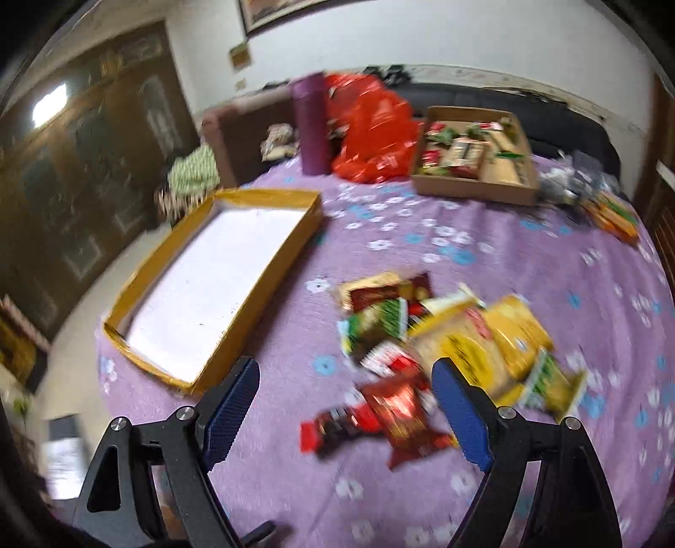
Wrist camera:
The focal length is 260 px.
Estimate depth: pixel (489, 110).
Estimated at 16.5 in.

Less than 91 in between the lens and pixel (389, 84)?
Yes.

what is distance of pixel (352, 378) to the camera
It's roughly 8.8 in from the lens.

